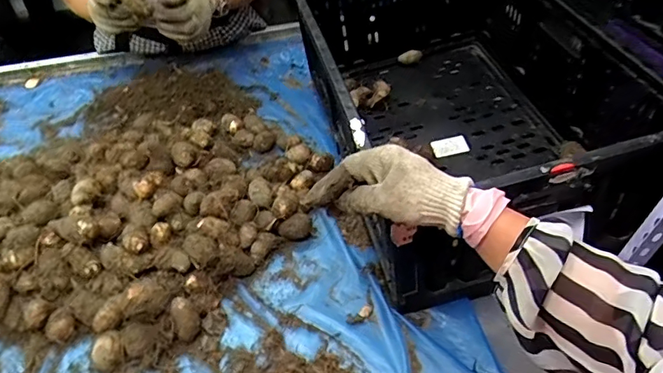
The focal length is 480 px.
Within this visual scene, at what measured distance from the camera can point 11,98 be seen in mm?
1013

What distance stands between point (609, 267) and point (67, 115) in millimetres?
986

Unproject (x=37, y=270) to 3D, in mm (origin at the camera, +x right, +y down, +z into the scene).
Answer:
(-401, 114, 657)

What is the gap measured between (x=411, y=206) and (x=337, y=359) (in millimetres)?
277

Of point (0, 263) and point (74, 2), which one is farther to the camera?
point (74, 2)

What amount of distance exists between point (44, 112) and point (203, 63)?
0.339 metres

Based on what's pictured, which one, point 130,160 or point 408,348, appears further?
point 130,160

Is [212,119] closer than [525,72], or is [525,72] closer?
[525,72]

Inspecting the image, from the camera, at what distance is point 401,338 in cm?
63.2

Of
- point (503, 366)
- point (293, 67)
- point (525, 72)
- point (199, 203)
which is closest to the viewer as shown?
point (503, 366)

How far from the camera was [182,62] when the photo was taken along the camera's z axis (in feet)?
3.595

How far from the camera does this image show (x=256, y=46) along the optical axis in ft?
3.730

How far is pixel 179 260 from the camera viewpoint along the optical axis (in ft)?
2.164

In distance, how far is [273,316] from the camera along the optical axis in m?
0.662

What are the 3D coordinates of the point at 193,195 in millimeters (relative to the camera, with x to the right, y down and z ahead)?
(-207, 13, 721)

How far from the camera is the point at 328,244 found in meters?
0.746

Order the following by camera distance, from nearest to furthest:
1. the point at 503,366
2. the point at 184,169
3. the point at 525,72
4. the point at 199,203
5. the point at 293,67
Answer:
the point at 503,366 < the point at 199,203 < the point at 184,169 < the point at 525,72 < the point at 293,67

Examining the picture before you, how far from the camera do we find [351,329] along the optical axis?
25.58 inches

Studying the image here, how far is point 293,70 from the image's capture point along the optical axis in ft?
3.529

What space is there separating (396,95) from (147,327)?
0.604 m

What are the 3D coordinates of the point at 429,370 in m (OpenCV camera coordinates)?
(0.123, 0.230, 0.604)

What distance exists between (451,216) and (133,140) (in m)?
0.635

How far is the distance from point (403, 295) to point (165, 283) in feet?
1.060
